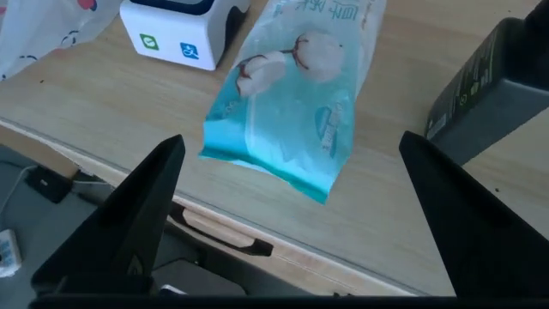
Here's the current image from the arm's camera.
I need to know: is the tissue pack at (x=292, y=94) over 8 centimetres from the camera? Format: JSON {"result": true}
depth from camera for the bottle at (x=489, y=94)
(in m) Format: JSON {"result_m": 0.169}
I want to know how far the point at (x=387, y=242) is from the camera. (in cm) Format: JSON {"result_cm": 23.4}
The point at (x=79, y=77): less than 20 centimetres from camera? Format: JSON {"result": false}
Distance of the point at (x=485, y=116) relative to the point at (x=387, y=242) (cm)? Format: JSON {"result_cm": 11.9}
